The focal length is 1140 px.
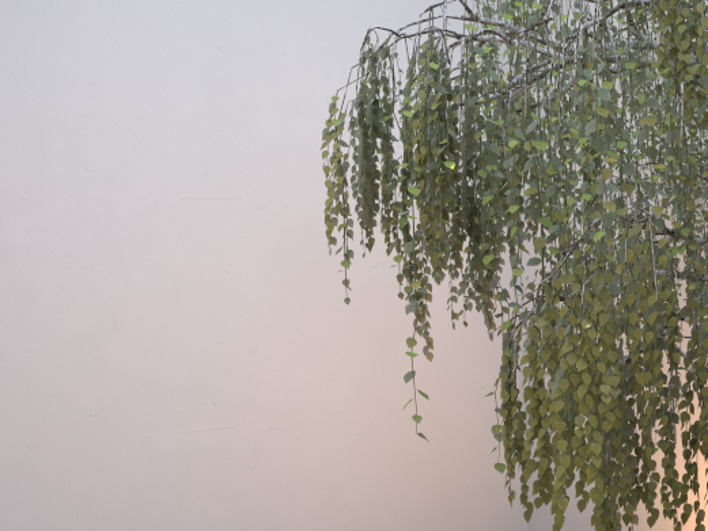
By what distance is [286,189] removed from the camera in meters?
4.85

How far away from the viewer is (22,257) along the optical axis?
444 centimetres

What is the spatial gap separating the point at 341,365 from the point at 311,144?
35.9 inches

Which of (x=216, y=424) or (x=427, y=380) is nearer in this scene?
(x=216, y=424)

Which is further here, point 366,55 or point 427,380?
point 427,380

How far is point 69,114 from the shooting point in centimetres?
457

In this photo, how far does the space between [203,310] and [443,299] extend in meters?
1.00

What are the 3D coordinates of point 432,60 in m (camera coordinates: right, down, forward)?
(0.17, -0.47, 2.68)

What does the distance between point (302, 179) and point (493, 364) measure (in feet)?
3.76

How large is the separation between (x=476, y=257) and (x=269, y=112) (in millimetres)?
2234

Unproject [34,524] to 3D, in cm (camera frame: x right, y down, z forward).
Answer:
(-101, 87, 431)

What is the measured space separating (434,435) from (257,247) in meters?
1.07

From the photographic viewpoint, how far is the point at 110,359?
4.49 m

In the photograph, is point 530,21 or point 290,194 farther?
point 290,194

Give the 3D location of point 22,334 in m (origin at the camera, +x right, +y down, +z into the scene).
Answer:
(-1.07, 0.24, 4.40)

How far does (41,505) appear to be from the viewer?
4.33 metres

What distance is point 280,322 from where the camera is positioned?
15.6 feet

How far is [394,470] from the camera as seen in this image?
15.9 ft

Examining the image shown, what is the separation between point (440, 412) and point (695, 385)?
289 centimetres

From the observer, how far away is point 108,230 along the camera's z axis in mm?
4562

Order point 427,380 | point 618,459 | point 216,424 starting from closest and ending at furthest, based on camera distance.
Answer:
point 618,459 < point 216,424 < point 427,380

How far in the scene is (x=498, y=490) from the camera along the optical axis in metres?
5.03

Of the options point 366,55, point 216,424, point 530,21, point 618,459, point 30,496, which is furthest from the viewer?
point 216,424
